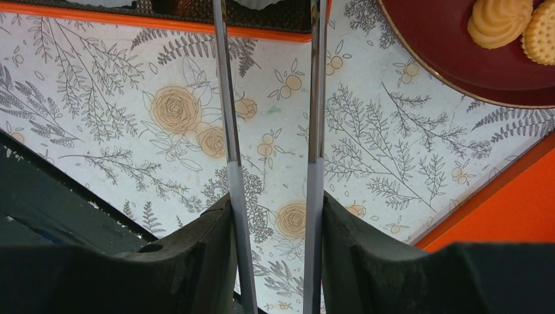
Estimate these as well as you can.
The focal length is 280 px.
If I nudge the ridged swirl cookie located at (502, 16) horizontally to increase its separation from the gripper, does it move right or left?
Right.
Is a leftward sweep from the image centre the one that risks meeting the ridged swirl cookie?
No.
